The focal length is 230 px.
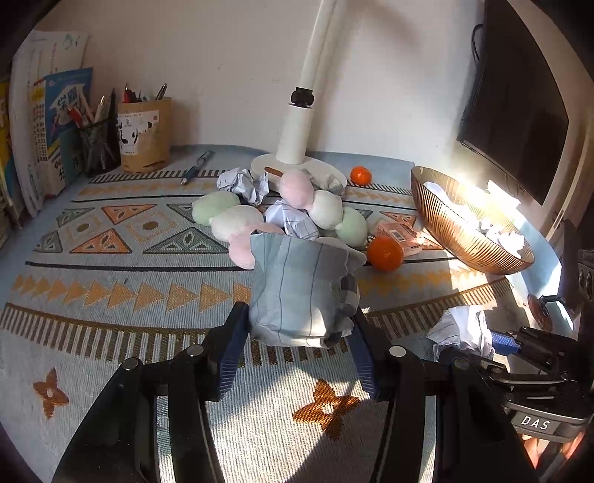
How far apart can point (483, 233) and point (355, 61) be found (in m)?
0.397

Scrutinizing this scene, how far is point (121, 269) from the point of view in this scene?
163mm

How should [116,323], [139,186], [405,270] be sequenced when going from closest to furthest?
[116,323], [405,270], [139,186]

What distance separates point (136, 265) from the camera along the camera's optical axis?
171 millimetres

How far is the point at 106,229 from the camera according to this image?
193 mm

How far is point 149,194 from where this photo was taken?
25.9 cm

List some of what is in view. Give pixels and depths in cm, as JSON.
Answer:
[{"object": "patterned woven tablecloth", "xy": [111, 268], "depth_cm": 16.0}]

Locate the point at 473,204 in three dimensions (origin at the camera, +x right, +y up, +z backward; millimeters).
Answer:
(386, 93, -372)

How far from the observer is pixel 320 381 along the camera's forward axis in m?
0.132

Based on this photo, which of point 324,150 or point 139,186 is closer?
point 139,186

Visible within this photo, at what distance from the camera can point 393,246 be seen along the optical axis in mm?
215

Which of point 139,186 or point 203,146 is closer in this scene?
point 139,186

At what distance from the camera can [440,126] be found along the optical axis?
0.439 metres

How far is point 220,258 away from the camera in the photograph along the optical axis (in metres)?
0.200

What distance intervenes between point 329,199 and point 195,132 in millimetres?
312

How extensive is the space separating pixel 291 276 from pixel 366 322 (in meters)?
0.040

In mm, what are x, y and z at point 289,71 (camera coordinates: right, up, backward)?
(-9, 319, -324)

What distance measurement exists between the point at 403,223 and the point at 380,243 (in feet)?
0.309
